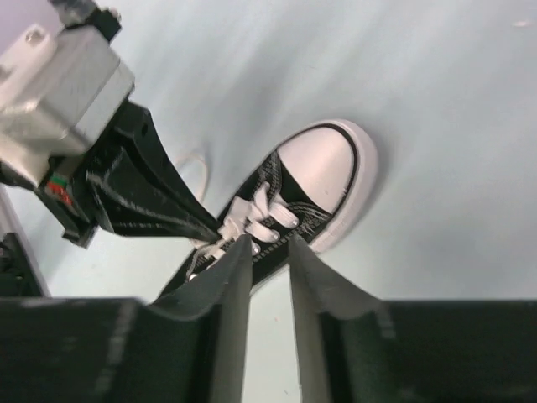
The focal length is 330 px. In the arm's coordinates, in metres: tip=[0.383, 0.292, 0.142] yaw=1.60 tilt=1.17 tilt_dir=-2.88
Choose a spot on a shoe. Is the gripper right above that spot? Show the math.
Shoe: at (308, 191)
Where the gripper would land: (349, 255)
Error right in the picture ≈ -0.012 m
Error up in the picture ≈ 0.041 m
Picture right, in the arm's axes = (cos(yaw), sin(yaw)) = (cos(1.60), sin(1.60)) = (-0.029, 1.000)
Picture up, in the arm's axes = (-sin(yaw), cos(yaw)) = (-1.000, -0.029)
Move = error right * picture right + error up * picture up = -0.012 * (-0.029, 1.000) + 0.041 * (-1.000, -0.029) = (-0.041, -0.013) m
Goal = tip + move = (0.383, 0.292) + (-0.041, -0.013) = (0.342, 0.279) m
Distance to move = sqrt((-0.041)^2 + (-0.013)^2) = 0.043 m
Lined up (within 0.02 m)? 0.043 >= 0.02, so no
